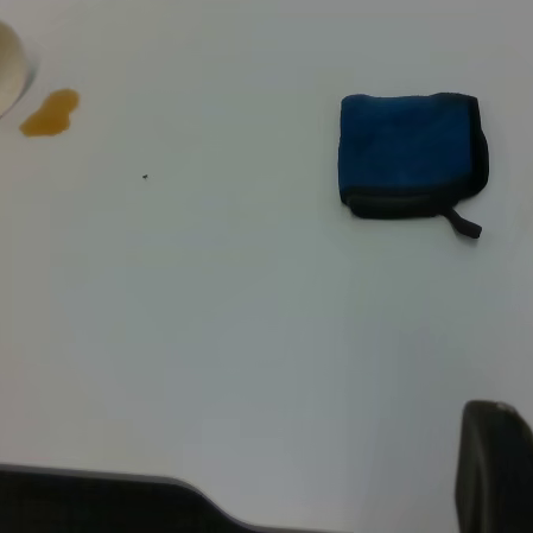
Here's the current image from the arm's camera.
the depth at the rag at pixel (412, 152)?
57.7 cm

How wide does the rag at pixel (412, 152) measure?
11.6 cm

